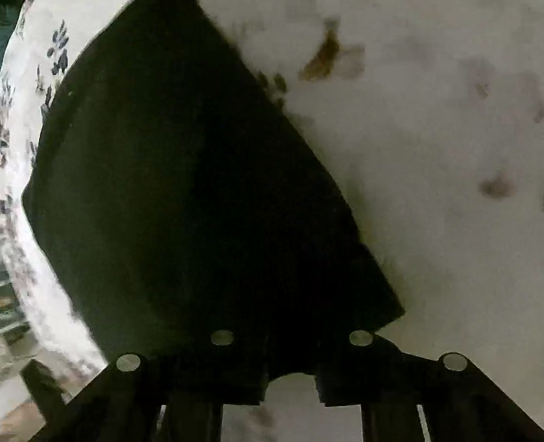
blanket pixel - [468, 110]
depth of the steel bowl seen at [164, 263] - no steel bowl visible
